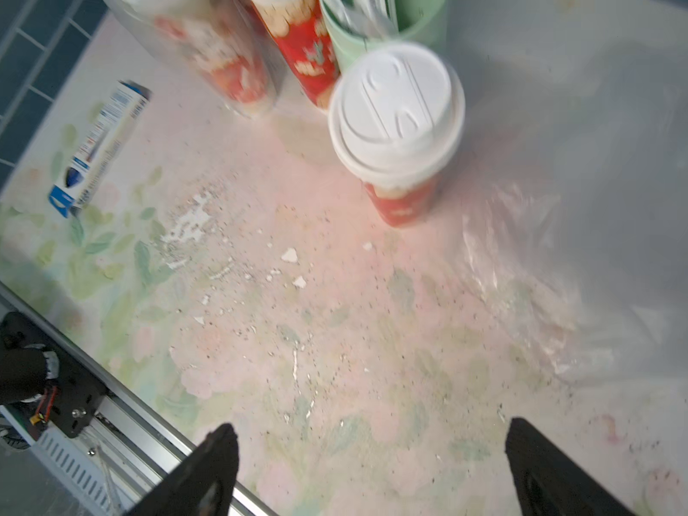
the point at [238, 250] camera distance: 40.0 cm
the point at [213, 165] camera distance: 43.3 cm
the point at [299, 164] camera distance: 40.3 cm
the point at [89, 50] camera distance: 52.7 cm
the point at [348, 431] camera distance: 32.9 cm
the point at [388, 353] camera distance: 33.3 cm
